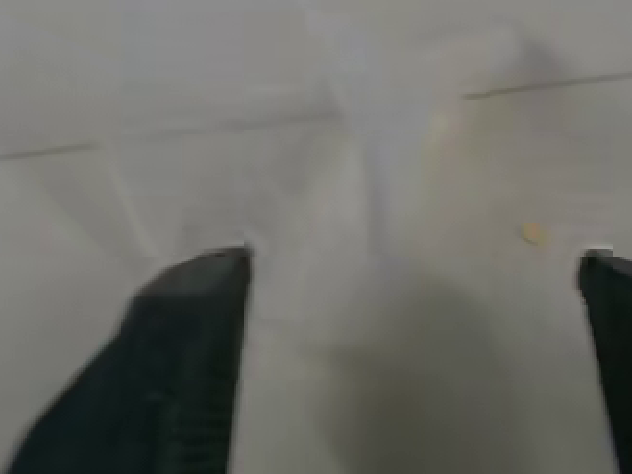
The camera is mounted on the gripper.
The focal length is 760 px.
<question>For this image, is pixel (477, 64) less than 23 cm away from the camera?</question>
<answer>yes</answer>
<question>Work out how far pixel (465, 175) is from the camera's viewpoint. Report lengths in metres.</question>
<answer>0.130</answer>
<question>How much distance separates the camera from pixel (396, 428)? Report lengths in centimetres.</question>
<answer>10.2</answer>
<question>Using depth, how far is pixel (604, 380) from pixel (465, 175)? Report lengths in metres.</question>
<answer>0.052</answer>
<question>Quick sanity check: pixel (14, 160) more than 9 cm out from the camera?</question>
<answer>yes</answer>
